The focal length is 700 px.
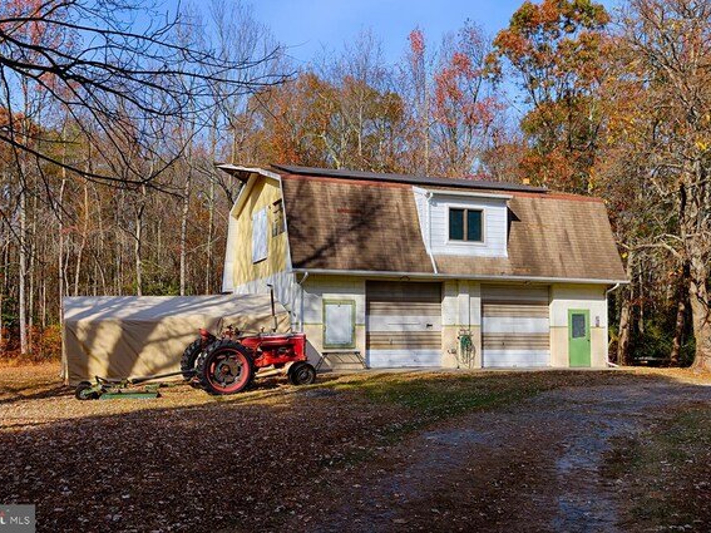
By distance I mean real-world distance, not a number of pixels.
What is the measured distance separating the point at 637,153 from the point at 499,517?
18.0m

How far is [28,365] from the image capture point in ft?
80.8

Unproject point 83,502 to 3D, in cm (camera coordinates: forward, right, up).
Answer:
(631, -247, -214)

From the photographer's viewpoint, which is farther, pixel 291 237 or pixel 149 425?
pixel 291 237

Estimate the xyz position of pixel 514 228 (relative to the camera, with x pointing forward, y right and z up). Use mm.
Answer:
(22386, 5109, 1207)

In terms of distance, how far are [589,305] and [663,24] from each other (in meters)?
8.91

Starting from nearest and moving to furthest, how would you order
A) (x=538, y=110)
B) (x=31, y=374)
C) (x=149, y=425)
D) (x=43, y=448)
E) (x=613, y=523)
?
(x=613, y=523)
(x=43, y=448)
(x=149, y=425)
(x=31, y=374)
(x=538, y=110)

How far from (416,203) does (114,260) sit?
18710 mm

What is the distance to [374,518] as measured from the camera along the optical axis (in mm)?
6146

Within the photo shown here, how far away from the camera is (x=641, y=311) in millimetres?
31669

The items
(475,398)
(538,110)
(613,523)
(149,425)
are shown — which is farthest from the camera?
(538,110)

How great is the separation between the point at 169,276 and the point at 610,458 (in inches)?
1101

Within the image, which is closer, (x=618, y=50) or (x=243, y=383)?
(x=243, y=383)

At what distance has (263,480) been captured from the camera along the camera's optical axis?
7340 mm

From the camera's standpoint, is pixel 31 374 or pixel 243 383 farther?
pixel 31 374

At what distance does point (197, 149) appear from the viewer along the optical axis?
32004mm

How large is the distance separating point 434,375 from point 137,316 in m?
7.96

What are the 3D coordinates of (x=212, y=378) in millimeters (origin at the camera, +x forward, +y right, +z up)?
(15186, -3123, -2438)

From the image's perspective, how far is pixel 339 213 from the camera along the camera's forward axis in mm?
20419

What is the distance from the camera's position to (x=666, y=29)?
21.0 metres

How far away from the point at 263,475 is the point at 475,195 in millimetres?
15154

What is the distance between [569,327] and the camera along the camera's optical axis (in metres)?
22.6

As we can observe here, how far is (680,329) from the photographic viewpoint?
93.5ft
